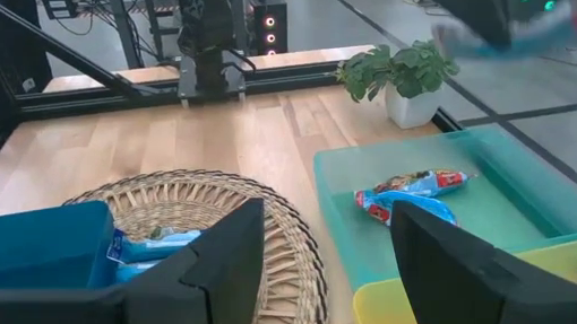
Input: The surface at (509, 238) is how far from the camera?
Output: Somewhere near 16.3 inches.
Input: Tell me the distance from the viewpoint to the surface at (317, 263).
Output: 15.5 inches or so.
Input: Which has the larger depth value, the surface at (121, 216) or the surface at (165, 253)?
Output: It's the surface at (121, 216).
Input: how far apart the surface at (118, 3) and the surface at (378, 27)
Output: About 98.2 inches, straight-line.
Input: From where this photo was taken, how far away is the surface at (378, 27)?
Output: Somewhere near 138.9 inches.
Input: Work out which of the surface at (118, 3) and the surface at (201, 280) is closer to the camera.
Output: The surface at (201, 280), by the look of it.
